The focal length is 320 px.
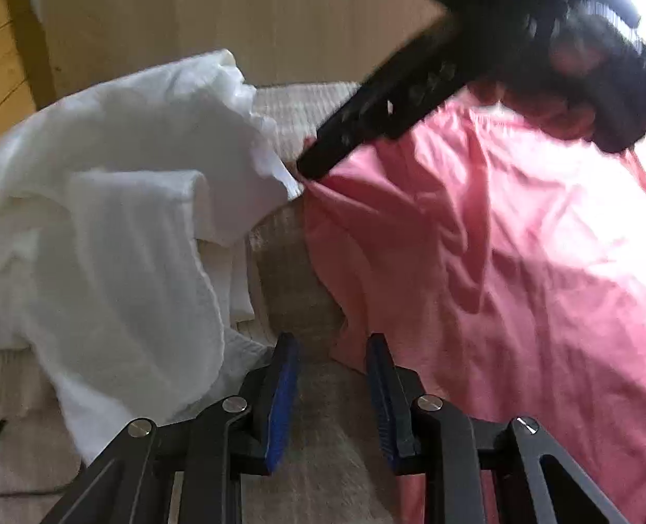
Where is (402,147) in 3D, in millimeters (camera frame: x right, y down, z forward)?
(63, -91, 236)

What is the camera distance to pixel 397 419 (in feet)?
0.244

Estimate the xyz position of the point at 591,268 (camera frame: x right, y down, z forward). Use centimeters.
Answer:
(20.6, 0.6, 18.2)

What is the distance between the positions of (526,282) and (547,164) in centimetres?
16.0

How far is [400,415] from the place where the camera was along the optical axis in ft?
0.248

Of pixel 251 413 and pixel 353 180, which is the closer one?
pixel 251 413

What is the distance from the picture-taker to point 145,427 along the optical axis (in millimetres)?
66

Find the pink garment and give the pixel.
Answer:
(520, 270)

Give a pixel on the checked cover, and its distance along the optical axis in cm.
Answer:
(309, 489), 12.1 cm

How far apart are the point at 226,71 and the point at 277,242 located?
5.01 inches

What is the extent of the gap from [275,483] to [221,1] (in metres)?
0.379

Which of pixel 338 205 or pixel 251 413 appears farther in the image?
pixel 338 205

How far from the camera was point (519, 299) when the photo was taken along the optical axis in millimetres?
170

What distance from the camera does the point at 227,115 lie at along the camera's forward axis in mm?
163

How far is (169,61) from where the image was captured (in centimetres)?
26.1

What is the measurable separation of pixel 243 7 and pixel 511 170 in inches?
11.79

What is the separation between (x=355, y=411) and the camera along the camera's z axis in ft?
0.469

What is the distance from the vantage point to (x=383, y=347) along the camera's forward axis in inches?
4.24

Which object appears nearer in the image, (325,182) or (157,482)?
(157,482)
